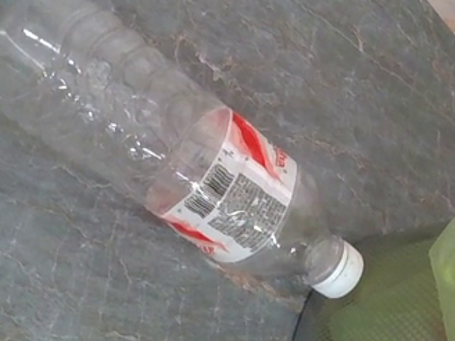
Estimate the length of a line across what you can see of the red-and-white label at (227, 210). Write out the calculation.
Real span ≈ 6.3 cm
Edge pixels: (200, 249), (273, 146)
Span in the image = sqrt((273 - 200)^2 + (249 - 146)^2) = 126 px
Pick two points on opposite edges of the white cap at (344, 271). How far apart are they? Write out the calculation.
Real span ≈ 3.0 cm
Edge pixels: (327, 297), (358, 252)
Span in the image = sqrt((358 - 327)^2 + (297 - 252)^2) = 55 px
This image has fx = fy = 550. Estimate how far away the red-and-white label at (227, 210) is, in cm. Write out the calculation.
Depth = focal length * real span / span in the image = 550 * 6.3 / 126 = 27.5 cm
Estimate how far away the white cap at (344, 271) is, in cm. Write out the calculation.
Depth = focal length * real span / span in the image = 550 * 3.0 / 55 = 30.0 cm
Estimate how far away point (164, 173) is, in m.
0.247
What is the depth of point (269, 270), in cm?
28.2
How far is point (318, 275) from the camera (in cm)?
30.0
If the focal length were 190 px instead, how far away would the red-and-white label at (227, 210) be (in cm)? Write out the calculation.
Depth = focal length * real span / span in the image = 190 * 6.3 / 126 = 9.5 cm
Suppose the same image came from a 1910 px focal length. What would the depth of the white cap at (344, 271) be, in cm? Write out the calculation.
Depth = focal length * real span / span in the image = 1910 * 3.0 / 55 = 104.2 cm
